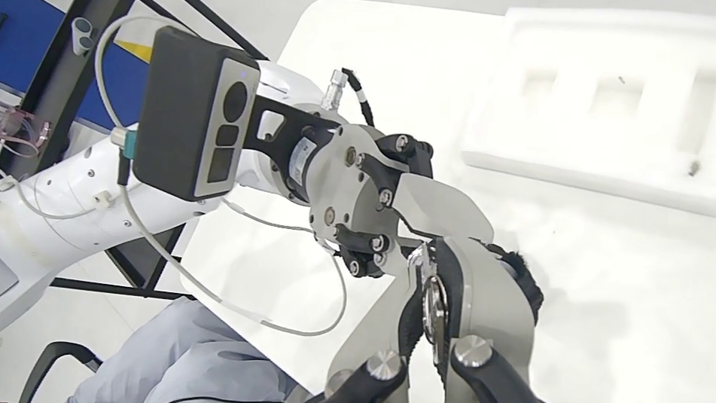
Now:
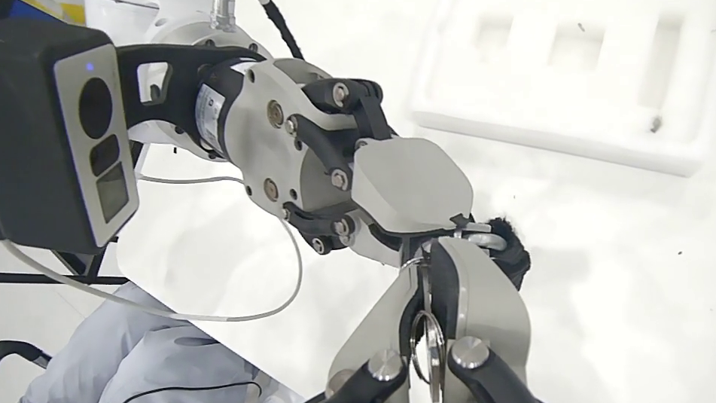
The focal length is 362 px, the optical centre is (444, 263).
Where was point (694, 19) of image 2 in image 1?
out of view
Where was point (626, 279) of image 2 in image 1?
[664, 317]
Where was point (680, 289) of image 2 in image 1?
out of view
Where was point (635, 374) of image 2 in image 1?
out of view
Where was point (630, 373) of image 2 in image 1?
out of view
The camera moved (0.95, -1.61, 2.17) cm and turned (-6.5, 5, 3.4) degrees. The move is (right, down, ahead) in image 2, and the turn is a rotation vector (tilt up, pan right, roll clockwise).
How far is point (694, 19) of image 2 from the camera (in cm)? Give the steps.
In image 1: out of view, so can't triangulate
Depth ≈ 33.1 cm
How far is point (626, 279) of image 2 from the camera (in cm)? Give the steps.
In image 1: (664, 317)
Lens distortion: small
Without the rotation = (664, 317) rotated by (6.5, -5, -3.4) degrees = (623, 263)
Parallax in y = 263 - 279 = -16 px
Pixels from centre = 263 - 263 = 0 px
Depth = (focal length × move down - pixels from centre × move ahead) / parallax = (362 × (-1.61) - 0 × 2.17) / (-16) = (-582.82 - 0) / (-16) = -582.82 / (-16) = 36.4 cm
